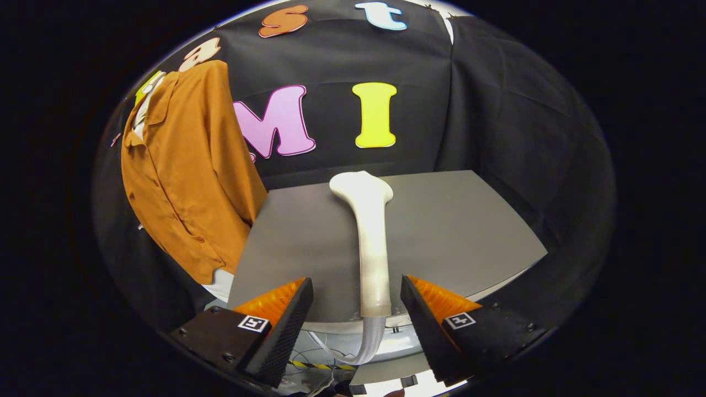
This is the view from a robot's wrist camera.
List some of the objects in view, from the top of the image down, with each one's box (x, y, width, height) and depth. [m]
yellow letter I: [352, 82, 45, 66]; 0.570 m
pink letter M: [233, 85, 82, 74]; 0.548 m

